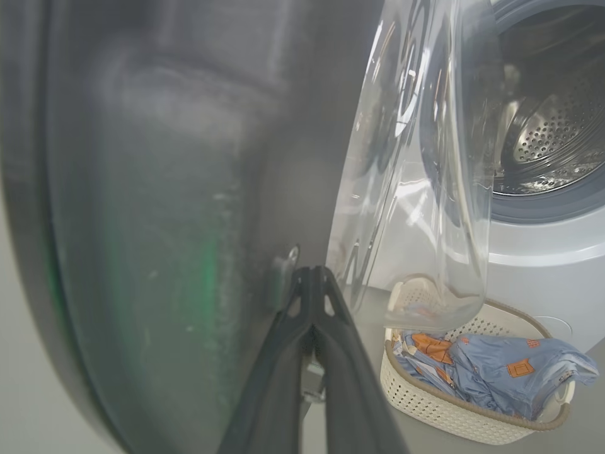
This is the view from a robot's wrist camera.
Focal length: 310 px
Would you say pixel x=507, y=315 is behind pixel x=571, y=226, depth-wise, from the camera's view?
Options: Yes | No
Answer: Yes
What depth does the camera see pixel x=505, y=394 at?
Options: 10.3 inches | 19.6 inches
Answer: 19.6 inches
Guess how far pixel x=536, y=154 is from the lens.
Options: 17.5 inches | 9.2 inches
Answer: 17.5 inches
What's the distance from my viewpoint to pixel x=534, y=208?
Options: 39.7 inches | 18.7 inches | 27.2 inches
Answer: 18.7 inches
